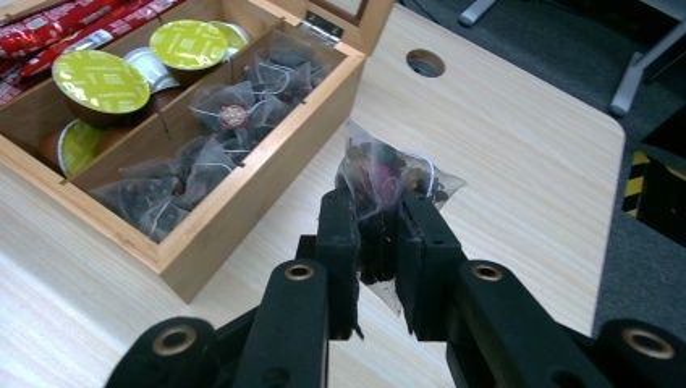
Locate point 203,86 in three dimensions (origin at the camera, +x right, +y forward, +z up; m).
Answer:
(-0.102, 0.256, 0.078)

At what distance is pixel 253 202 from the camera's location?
0.250 m

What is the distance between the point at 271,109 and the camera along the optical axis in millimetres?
258

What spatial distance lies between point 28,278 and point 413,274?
0.281 meters

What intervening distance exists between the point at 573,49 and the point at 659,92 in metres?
0.415

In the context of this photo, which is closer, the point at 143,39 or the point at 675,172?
the point at 143,39

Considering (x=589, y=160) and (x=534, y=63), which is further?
(x=534, y=63)

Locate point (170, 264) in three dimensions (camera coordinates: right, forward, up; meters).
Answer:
(-0.093, 0.189, -0.038)

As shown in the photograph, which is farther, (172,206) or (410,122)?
(410,122)

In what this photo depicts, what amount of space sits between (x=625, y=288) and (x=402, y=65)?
111.1cm

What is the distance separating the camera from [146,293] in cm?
24.6

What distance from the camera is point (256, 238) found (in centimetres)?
27.9

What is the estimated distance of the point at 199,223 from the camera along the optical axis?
20.1cm

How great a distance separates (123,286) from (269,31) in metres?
0.227

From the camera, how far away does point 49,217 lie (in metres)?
0.260

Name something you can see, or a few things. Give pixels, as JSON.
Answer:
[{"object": "clear pyramid tea bag", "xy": [387, 172]}]

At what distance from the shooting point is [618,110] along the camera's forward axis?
1.434 metres

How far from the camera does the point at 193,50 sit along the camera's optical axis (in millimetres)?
253
